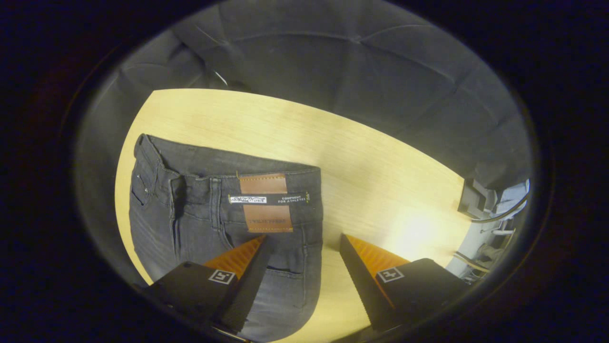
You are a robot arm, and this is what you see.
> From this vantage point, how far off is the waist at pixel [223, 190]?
About 13.3 cm.
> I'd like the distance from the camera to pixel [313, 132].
About 14.3 cm.
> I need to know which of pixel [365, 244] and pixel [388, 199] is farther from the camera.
Pixel [388, 199].
